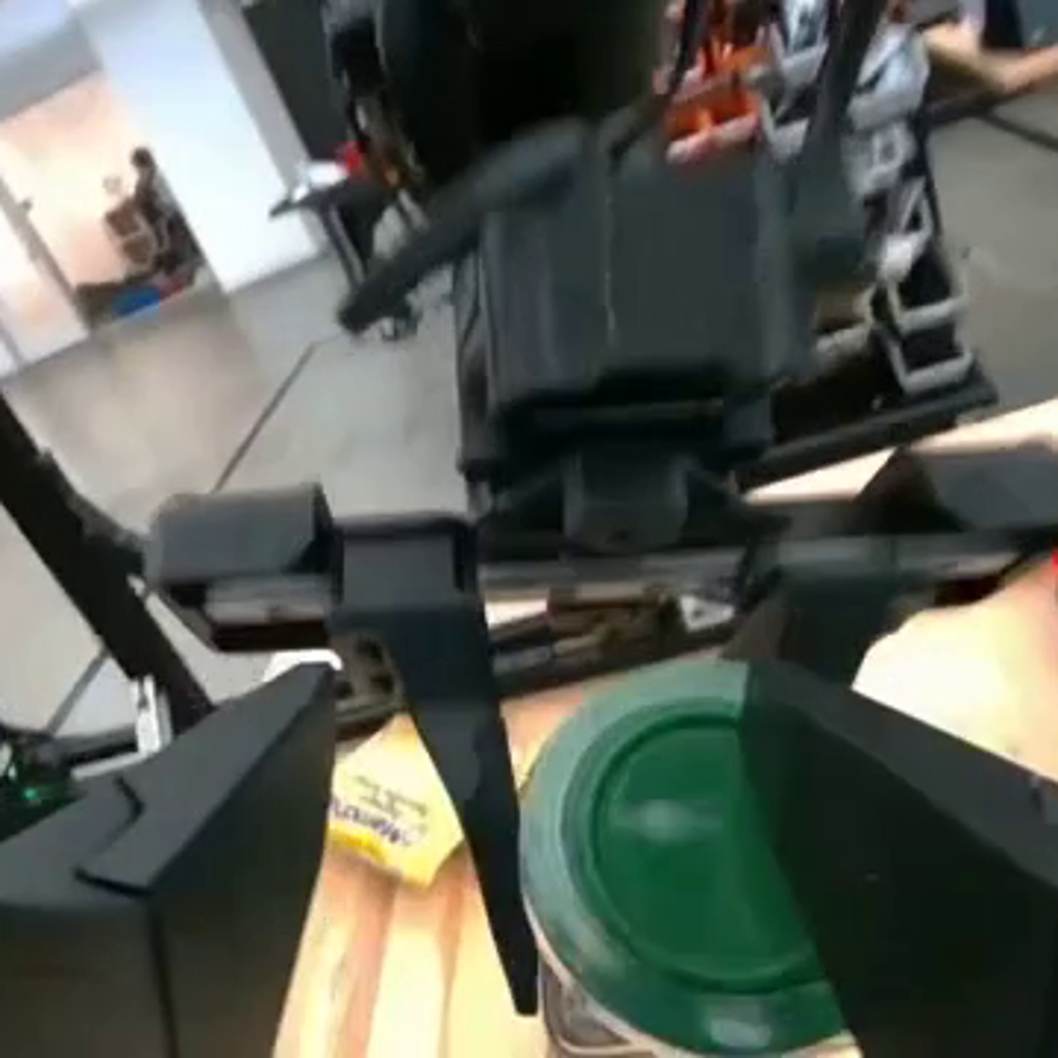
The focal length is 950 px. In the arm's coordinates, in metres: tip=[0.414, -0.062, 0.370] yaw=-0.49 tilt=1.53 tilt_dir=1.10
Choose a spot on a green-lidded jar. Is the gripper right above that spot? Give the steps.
Green-lidded jar: pixel (665, 921)
Where the gripper would land: (567, 768)
Error right in the picture ≈ 0.005 m
Error up in the picture ≈ -0.013 m
Picture right, in the arm's axes = (cos(yaw), sin(yaw)) = (cos(-0.49), sin(-0.49)) = (0.882, -0.471)
Picture up, in the arm's axes = (-sin(yaw), cos(yaw)) = (0.471, 0.882)
Move = error right * picture right + error up * picture up = 0.005 * (0.882, -0.471) + (-0.013) * (0.471, 0.882) = (-0.002, -0.014) m
New position = tip + move = (0.414, -0.062) + (-0.002, -0.014) = (0.412, -0.076) m
Distance to move = sqrt((-0.002)^2 + (-0.014)^2) = 0.014 m
Lined up (within 0.02 m)? 0.014 < 0.02, so yes
